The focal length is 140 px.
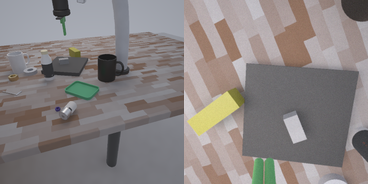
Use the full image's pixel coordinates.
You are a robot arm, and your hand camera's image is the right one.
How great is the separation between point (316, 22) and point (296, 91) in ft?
0.461

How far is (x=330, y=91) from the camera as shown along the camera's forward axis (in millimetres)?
290

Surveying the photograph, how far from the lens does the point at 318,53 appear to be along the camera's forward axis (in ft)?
0.979

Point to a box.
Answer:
(313, 107)

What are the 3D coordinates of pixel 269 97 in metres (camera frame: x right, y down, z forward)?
(-0.013, 0.011, 0.296)

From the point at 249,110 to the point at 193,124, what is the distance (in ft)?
0.372

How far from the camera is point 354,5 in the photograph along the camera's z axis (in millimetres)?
249

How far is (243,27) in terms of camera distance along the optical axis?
0.964ft

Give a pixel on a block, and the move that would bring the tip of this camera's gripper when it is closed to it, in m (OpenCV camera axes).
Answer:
(216,111), offset (-0.100, -0.041, 0.110)

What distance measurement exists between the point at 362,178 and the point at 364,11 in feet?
1.146

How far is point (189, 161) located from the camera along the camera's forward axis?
13.75 inches

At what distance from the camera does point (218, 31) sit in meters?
0.297

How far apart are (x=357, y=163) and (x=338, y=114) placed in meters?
0.136

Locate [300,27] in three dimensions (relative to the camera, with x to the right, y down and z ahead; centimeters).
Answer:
(4.9, -12.9, 29.1)

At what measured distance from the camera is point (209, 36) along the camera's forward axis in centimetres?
29.9

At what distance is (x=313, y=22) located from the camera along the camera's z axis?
11.37 inches
